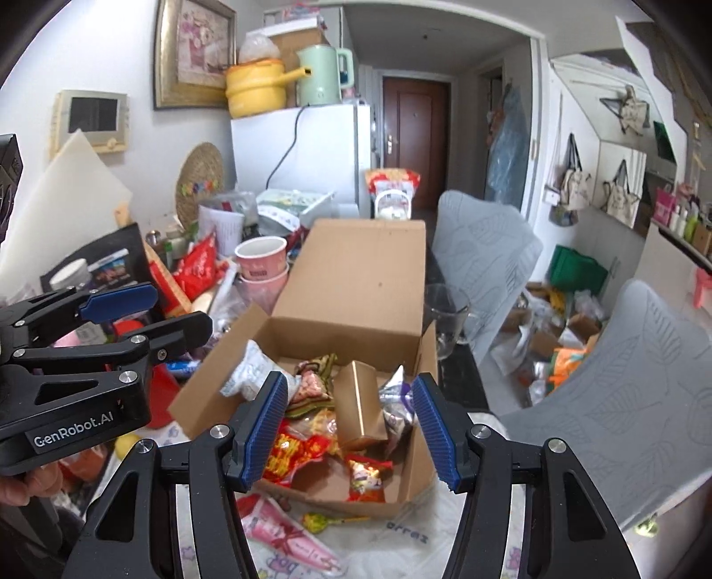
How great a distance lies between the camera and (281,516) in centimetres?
23.5

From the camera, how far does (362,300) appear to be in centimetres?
41.2

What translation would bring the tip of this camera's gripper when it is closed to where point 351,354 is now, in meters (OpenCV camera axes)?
(0.000, 0.041, 0.288)

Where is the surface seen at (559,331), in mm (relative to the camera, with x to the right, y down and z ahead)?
(1159, 149, 1196)

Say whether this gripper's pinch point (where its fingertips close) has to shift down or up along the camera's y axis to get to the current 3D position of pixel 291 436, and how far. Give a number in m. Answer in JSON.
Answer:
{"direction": "down", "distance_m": 0.125}

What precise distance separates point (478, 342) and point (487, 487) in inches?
21.50

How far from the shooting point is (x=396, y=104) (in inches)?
112.56

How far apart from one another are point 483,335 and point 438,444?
51.6 cm

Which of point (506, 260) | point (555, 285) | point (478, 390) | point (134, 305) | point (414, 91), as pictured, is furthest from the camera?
point (414, 91)

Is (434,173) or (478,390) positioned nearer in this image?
(478,390)

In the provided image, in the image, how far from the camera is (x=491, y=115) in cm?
158.5

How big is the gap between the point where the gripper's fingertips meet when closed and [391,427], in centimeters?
18.7

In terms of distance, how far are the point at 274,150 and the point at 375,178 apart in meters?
0.377

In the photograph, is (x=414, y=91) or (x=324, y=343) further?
(x=414, y=91)

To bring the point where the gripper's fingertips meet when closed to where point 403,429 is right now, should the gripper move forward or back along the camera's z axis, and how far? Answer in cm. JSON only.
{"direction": "forward", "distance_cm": 13.7}

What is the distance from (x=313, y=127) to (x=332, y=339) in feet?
2.462

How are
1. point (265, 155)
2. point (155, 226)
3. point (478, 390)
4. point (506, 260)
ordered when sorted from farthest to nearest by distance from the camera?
point (265, 155)
point (155, 226)
point (506, 260)
point (478, 390)

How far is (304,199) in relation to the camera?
2.435 ft

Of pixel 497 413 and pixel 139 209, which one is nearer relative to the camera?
pixel 139 209

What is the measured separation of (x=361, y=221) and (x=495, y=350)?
1.298m

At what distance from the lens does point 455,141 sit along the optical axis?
2820mm

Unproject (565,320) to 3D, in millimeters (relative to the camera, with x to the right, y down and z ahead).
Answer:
(1385, 107, 1364)

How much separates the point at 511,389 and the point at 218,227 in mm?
1465

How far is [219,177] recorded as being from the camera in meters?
0.655

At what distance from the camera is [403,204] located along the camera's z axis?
66.8 centimetres

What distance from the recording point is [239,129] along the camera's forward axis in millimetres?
781

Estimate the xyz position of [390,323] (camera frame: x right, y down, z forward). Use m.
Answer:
(0.056, 0.027, 0.385)
